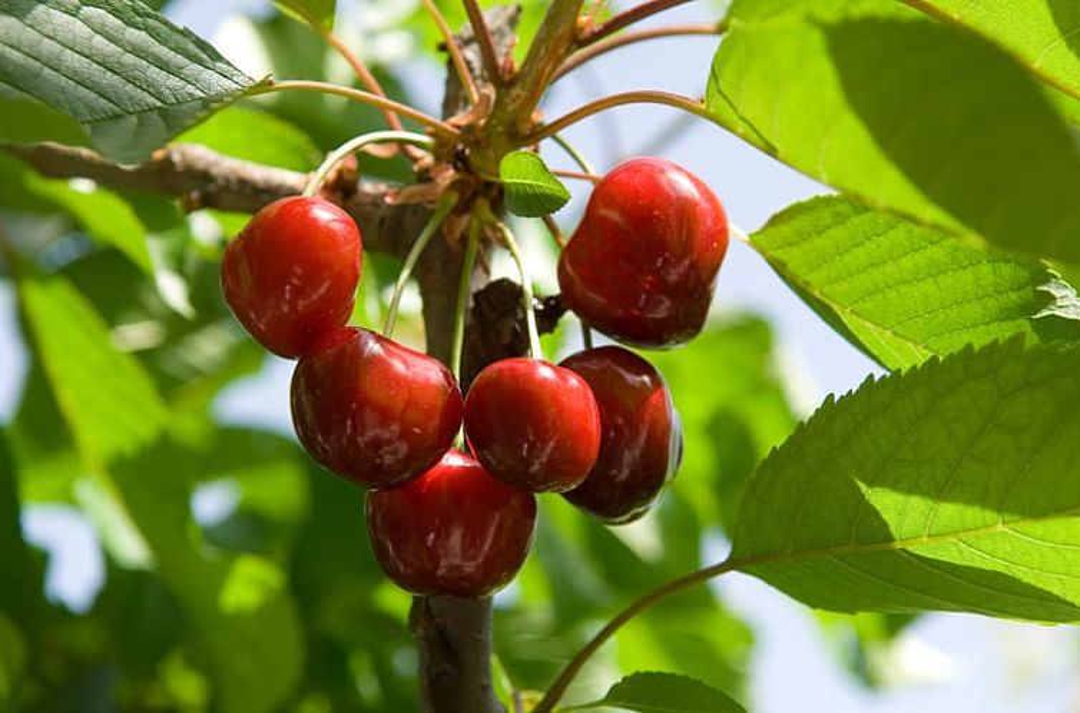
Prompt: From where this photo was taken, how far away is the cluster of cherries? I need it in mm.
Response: 288

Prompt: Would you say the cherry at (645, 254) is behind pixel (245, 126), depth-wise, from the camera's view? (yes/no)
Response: No

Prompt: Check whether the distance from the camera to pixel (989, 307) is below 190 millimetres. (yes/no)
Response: No

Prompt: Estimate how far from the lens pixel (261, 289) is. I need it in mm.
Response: 288

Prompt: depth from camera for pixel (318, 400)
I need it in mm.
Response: 287

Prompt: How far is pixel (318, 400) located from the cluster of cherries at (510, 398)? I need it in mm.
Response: 25

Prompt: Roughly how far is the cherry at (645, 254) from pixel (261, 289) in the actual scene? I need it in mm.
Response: 53

